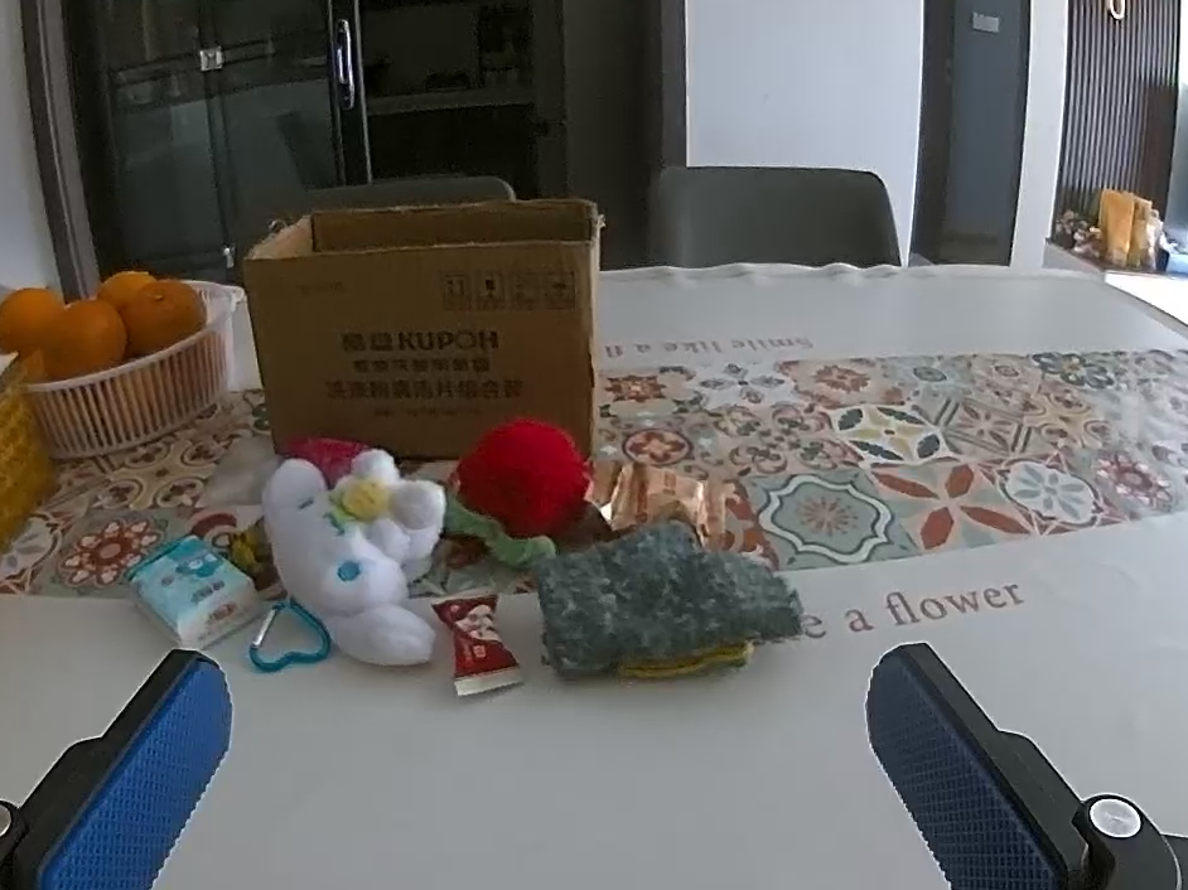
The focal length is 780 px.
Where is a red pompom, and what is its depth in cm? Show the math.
Pixel: (524, 474)
Endpoints: (476, 444), (579, 509)
Size in pixels = sqrt((579 - 476)^2 + (509 - 444)^2) = 122 px
Physical size ≈ 6.8 cm
Depth = focal length * physical size / size in pixels = 780 * 6.8 / 122 = 43.5 cm
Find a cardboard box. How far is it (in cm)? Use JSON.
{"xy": [405, 332], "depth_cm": 49.0}
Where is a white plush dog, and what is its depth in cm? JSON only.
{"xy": [348, 549], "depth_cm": 37.4}
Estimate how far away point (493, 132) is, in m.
3.417
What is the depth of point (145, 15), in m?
1.513
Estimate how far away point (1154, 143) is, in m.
2.316
